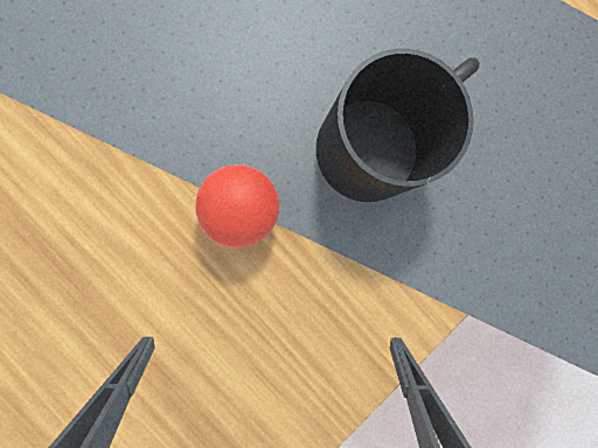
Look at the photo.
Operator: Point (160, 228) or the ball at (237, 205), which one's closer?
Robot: Should be the ball at (237, 205).
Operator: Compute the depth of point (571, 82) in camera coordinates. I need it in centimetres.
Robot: I'd say 36.0 cm.
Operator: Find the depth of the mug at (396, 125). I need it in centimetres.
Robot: Around 33.7 cm.
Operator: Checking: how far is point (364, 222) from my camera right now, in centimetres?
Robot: Around 33.5 cm.
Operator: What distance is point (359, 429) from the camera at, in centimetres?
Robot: Roughly 101.8 cm from the viewpoint.
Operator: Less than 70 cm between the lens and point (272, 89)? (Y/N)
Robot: Y
